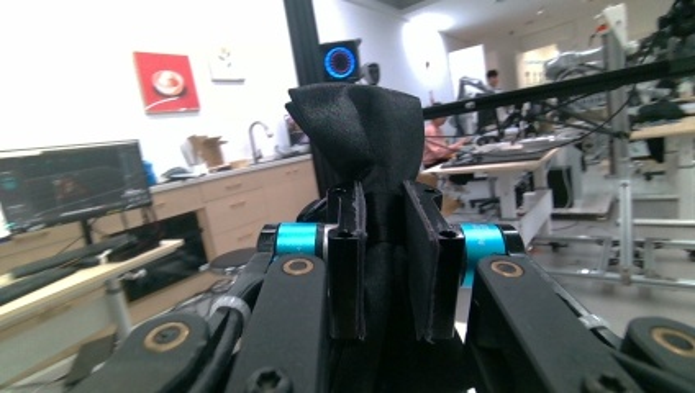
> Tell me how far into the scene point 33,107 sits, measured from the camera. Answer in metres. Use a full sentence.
Point 33,107 has a depth from the camera of 2.36 m.
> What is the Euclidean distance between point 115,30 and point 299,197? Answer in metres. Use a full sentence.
The distance separating point 115,30 and point 299,197 is roughly 2.00 m.
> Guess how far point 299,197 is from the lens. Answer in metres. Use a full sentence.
The camera is separated from point 299,197 by 3.42 m.
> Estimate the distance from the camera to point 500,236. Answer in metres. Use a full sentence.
The scene depth at point 500,236 is 0.09 m.
